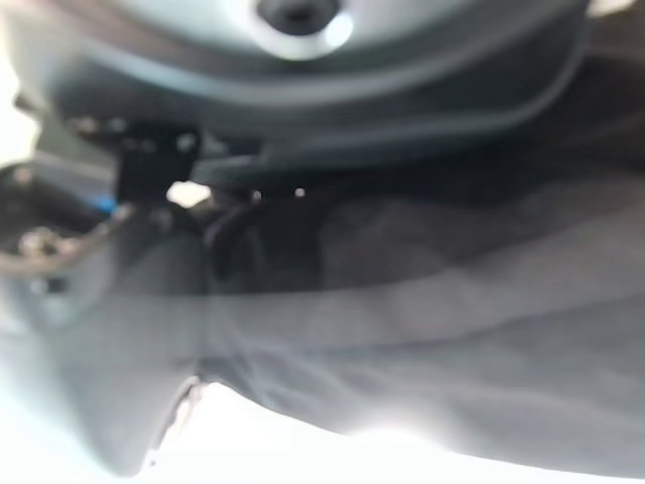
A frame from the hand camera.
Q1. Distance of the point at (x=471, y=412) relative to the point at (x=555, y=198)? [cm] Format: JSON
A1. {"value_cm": 5}

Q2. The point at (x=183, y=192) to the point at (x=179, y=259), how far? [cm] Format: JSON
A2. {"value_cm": 3}

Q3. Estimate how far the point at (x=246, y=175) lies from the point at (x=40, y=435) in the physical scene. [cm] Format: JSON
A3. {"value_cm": 6}

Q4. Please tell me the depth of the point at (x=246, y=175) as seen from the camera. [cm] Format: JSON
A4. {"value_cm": 7}

